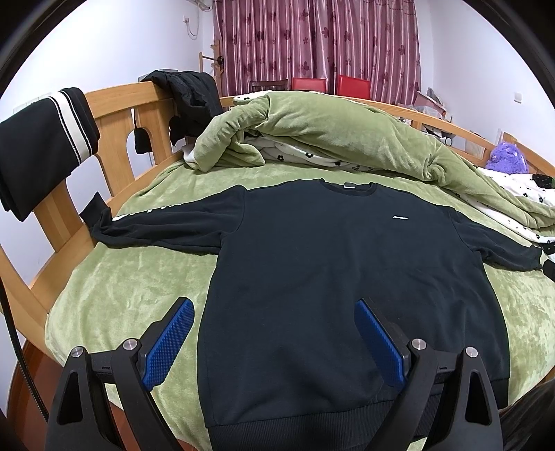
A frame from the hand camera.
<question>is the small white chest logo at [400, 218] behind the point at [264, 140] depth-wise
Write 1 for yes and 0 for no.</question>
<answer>0</answer>
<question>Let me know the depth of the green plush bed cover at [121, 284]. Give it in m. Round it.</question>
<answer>about 0.31m</answer>
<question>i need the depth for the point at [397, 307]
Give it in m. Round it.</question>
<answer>about 0.27m</answer>
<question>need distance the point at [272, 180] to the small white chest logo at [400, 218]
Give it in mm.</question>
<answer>about 375mm</answer>
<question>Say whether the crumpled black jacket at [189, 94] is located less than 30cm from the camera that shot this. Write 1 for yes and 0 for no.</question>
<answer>0</answer>
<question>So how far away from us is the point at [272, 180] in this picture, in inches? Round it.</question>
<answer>about 24in</answer>
